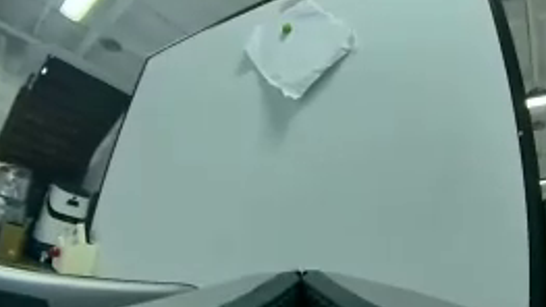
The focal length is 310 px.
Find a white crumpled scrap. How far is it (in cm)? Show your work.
Location: (295, 48)
Opposite edges: (260, 77), (331, 13)
Size in the image = sqrt((331 - 260)**2 + (77 - 13)**2) = 96 px
Physical size ~ 20.0 cm
Distance = focal length * physical size / size in the image = 310 * 20.0 / 96 = 64.6 cm
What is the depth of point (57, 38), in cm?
284.1
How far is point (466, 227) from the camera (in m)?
0.34
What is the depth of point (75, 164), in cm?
421.8
